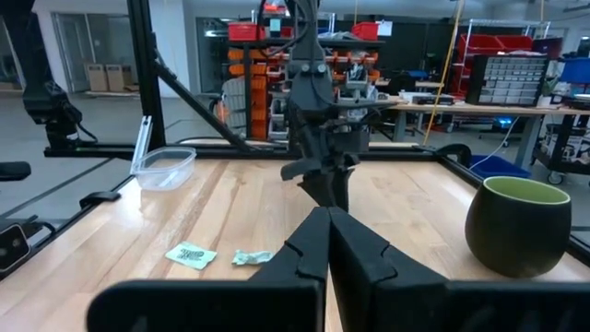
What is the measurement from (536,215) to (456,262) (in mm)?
112

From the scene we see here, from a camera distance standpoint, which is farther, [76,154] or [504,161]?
[504,161]

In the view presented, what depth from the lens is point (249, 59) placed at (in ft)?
7.816

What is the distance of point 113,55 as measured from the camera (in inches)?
188.14

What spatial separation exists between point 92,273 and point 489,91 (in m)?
2.590

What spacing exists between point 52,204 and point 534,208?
281.6 centimetres

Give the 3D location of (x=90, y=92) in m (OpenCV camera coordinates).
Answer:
(-3.394, -1.243, 4.961)

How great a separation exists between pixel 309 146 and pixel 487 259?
0.906ft

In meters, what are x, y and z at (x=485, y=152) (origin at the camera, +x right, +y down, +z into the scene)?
(2.022, -0.151, 3.130)

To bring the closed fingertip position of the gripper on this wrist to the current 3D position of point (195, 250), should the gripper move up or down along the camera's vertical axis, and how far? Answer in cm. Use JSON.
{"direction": "down", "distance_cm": 9.3}

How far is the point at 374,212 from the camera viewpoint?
51.6 cm

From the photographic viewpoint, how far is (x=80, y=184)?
2.539 m

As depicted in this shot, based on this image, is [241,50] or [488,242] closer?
[488,242]

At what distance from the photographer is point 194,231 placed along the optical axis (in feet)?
1.440

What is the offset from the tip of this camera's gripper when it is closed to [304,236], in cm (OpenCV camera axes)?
(-0.8, 0.0, -3.0)

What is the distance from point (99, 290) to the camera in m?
0.324

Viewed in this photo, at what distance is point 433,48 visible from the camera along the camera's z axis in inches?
141.75

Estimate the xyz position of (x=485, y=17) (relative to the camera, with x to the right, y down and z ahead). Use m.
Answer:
(2.538, -1.983, 3.917)

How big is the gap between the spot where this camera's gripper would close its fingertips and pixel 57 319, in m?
0.326

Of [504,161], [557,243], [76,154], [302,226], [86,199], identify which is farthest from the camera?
[504,161]

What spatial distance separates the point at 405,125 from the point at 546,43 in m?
2.373

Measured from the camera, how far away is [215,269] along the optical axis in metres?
0.365

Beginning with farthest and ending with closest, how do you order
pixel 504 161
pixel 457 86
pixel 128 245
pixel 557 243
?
pixel 457 86 → pixel 504 161 → pixel 128 245 → pixel 557 243

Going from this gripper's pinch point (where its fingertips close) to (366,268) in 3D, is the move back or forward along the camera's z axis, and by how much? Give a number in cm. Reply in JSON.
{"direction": "back", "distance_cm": 4.7}

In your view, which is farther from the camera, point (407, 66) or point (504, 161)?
point (407, 66)

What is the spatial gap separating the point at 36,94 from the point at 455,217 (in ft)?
2.901

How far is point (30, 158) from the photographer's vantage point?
310.4cm
